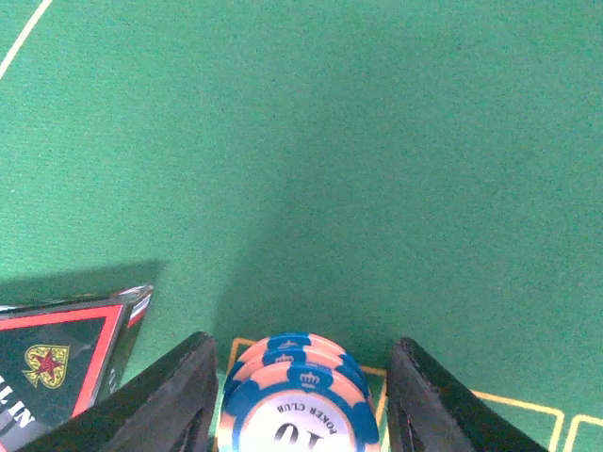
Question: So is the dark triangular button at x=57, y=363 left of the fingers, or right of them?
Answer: Left

